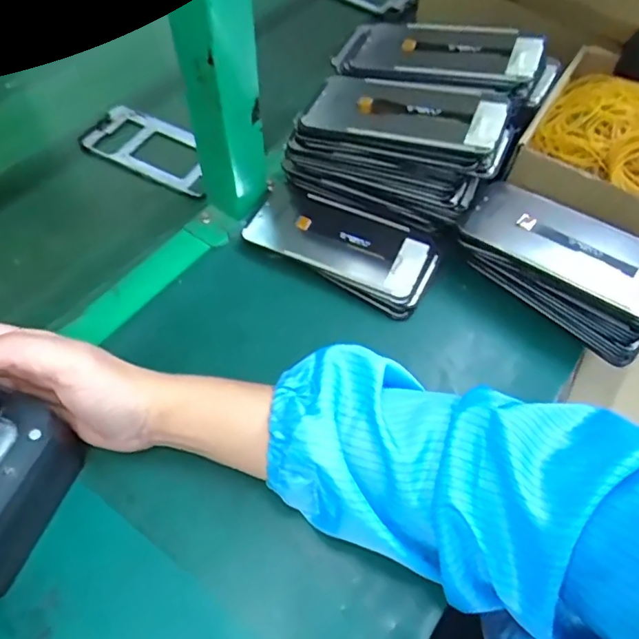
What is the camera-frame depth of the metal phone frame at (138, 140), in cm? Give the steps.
Edge pixels: (79, 139), (204, 194)
Real size parallel to the image plane ≈ 14.2 cm
Size in pixels = √((204 - 79)² + (194 - 139)²) = 137 px
Focal length ≈ 520 px
Distance from the camera = focal length × real size / size in pixels = 520 × 14.2 / 137 = 53.9 cm
